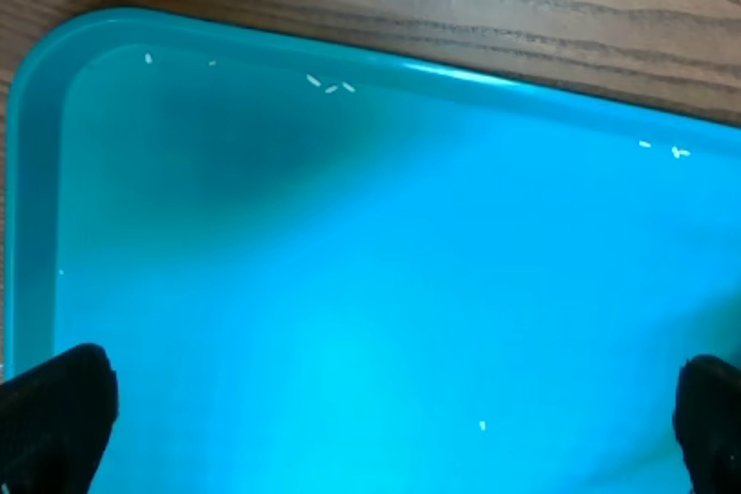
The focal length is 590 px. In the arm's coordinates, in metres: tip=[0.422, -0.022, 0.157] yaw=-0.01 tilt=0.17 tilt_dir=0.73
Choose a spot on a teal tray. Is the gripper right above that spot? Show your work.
Teal tray: at (398, 258)
Spot straight below the gripper: (348, 119)
Gap right in the image ≈ 0.022 m
Gap up in the image ≈ -0.066 m
Image right, in the arm's axes = (cos(yaw), sin(yaw)) = (cos(-0.01), sin(-0.01)) = (1.000, -0.010)
Image up, in the arm's axes = (-sin(yaw), cos(yaw)) = (0.010, 1.000)
Move = gap right · image right + gap up · image up = 0.022 · (1.000, -0.010) + (-0.066) · (0.010, 1.000) = (0.021, -0.066) m
Goal = tip + move = (0.422, -0.022) + (0.021, -0.066) = (0.443, -0.088) m
Distance to move = √(0.021² + (-0.066)²) = 0.069 m
Lined up (within 0.02 m)? 0.069 ≥ 0.02, so no
